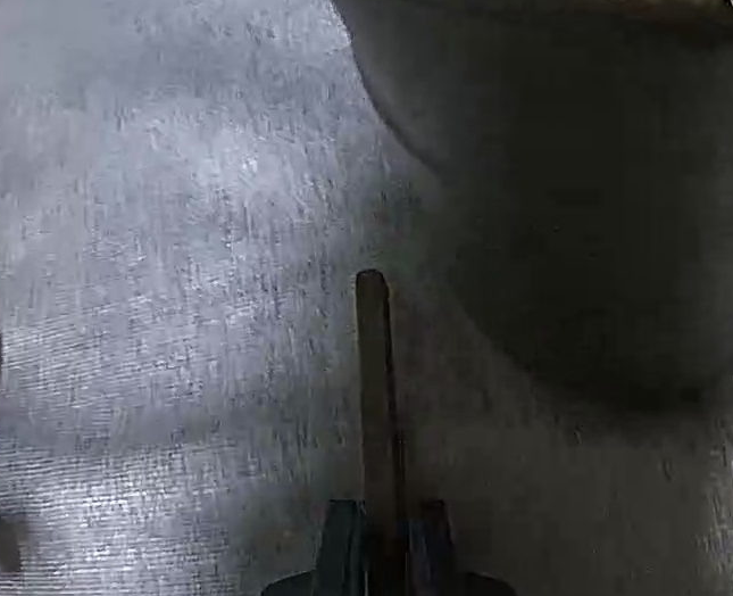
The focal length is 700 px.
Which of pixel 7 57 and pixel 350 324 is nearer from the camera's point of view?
pixel 350 324

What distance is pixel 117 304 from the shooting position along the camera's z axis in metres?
0.173

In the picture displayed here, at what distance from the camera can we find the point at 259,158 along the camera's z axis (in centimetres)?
17.7

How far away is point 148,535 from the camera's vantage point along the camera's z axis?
14.6cm

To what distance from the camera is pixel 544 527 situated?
0.407 ft

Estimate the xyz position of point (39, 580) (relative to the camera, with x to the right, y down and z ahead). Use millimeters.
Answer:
(-82, 69, 149)

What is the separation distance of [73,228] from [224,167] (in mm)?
50

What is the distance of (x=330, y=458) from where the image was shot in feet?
0.464

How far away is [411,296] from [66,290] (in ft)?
0.319

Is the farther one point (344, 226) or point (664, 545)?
point (344, 226)

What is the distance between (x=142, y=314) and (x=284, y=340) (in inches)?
1.61

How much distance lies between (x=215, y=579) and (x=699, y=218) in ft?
0.393

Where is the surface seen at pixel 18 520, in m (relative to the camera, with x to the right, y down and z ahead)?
(-0.090, 0.056, 0.157)

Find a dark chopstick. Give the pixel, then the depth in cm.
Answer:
(380,399), 14.0 cm

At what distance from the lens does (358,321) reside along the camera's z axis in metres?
0.149

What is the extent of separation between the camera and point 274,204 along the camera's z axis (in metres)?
0.170

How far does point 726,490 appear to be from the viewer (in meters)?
0.116

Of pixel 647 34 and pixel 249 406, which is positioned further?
pixel 249 406

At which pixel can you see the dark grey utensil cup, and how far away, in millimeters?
(650, 172), 59 millimeters
